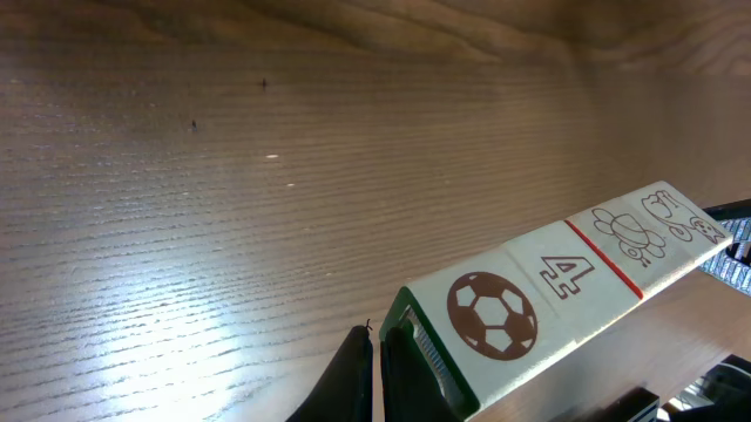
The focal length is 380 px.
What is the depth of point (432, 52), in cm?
23.0
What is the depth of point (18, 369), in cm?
16.0
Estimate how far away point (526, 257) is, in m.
0.101
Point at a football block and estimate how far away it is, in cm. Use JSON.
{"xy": [499, 314], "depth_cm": 8.6}
